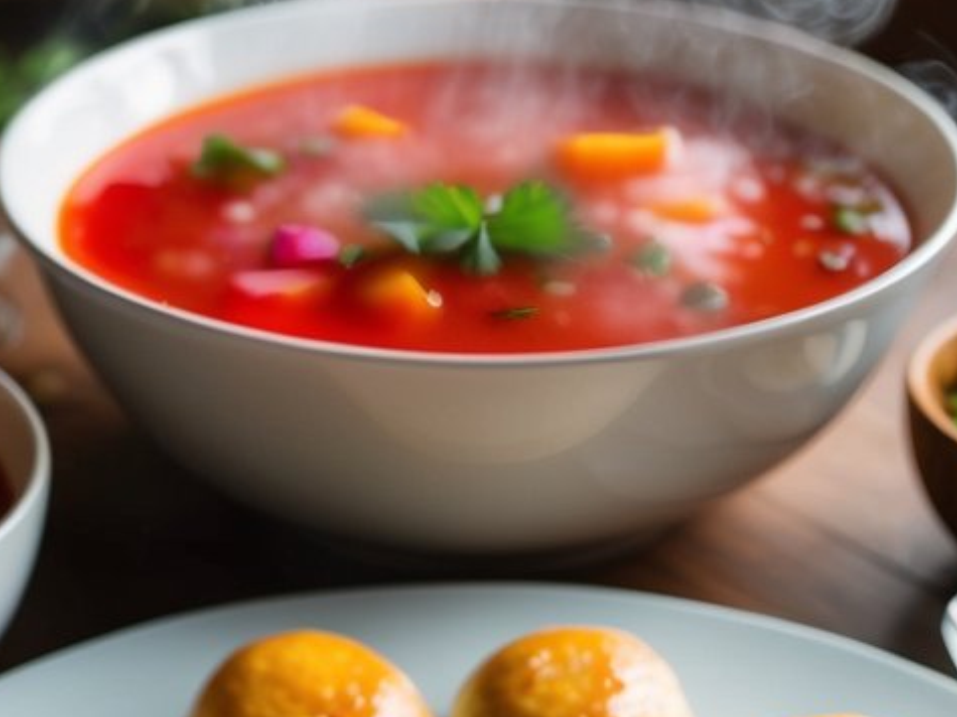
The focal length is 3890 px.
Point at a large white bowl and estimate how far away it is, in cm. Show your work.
Pixel: (476, 405)
Edge pixels: (51, 289), (917, 289)
Apparent size = 917 − 51 = 866 px
True size ≈ 21.6 cm
Depth = focal length × true size ÷ apparent size = 3890 × 21.6 ÷ 866 = 97.0 cm
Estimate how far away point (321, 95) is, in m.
1.149
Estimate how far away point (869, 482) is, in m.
1.077
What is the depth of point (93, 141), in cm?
109.7
